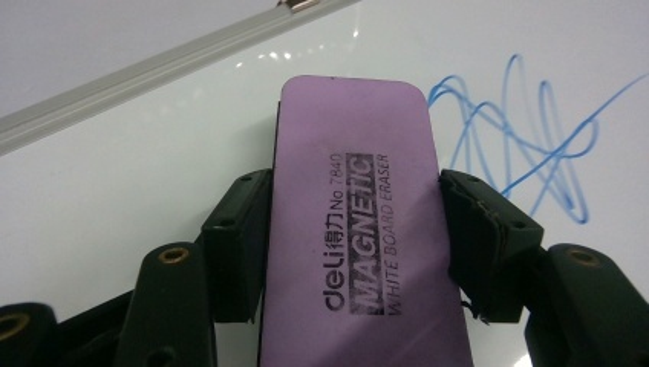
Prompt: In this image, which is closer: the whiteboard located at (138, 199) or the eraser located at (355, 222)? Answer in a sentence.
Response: The eraser is in front.

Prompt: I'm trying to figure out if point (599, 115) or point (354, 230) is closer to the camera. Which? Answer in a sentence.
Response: Point (354, 230) is nearer.

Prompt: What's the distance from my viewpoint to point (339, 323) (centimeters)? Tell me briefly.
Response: About 7.3 centimeters from the camera.

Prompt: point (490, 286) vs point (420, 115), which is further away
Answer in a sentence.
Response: Point (420, 115) is the more distant one.

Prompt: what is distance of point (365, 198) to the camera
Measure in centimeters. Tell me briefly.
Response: Somewhere near 8.6 centimeters.

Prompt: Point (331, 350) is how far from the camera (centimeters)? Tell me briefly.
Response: Around 7.1 centimeters.

